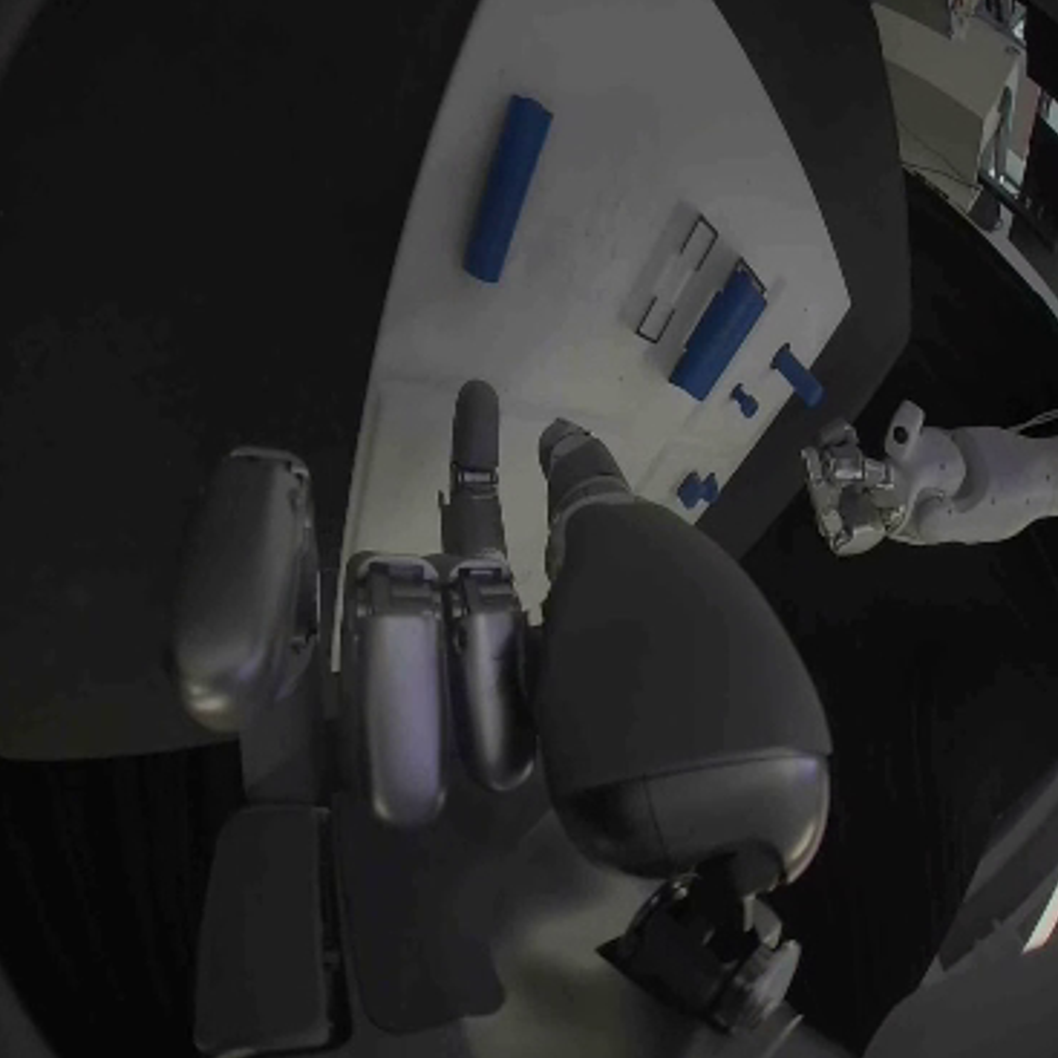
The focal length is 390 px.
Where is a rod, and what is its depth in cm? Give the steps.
Position in the image: (505, 185)
Endpoints: (476, 275), (534, 100)
Size in pixels = √((534 − 476)² + (275 − 100)²) = 184 px
Physical size ≈ 5.1 cm
Distance = focal length × physical size / size in pixels = 390 × 5.1 / 184 = 10.8 cm
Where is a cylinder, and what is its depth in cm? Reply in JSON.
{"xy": [722, 324], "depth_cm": 17.9}
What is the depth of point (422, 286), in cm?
12.9
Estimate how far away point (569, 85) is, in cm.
10.2
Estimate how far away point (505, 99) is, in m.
0.099
